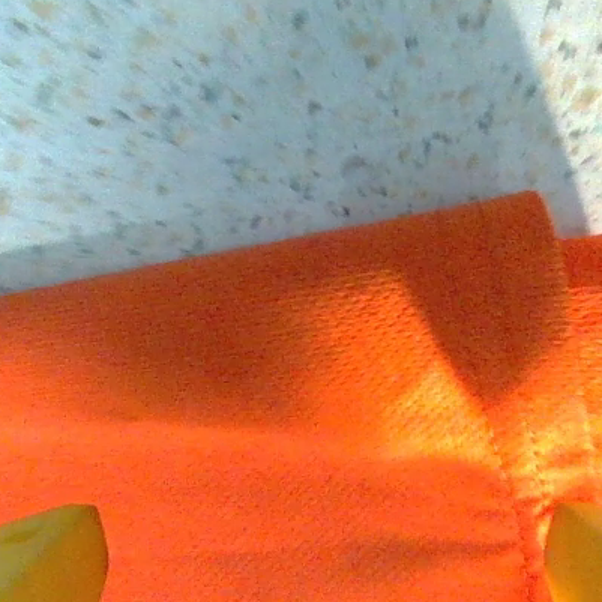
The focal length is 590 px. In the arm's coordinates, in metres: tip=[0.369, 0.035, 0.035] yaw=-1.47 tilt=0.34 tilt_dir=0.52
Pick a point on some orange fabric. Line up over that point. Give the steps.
Orange fabric: at (325, 434)
Spot straight below the gripper: (340, 478)
Gap right in the image ≈ -0.003 m
Gap up in the image ≈ 0.009 m
Image right, in the arm's axes = (cos(yaw), sin(yaw)) = (cos(-1.47), sin(-1.47)) = (0.101, -0.995)
Image up, in the arm's axes = (-sin(yaw), cos(yaw)) = (0.995, 0.101)
Move = gap right × image right + gap up × image up = -0.003 × (0.101, -0.995) + 0.009 × (0.995, 0.101) = (0.009, 0.004) m
Goal = tip + move = (0.369, 0.035) + (0.009, 0.004) = (0.378, 0.039) m
Length of the move = √(0.009² + 0.004²) = 0.010 m
Already lined up (within 0.02 m)? 0.010 < 0.02, so yes
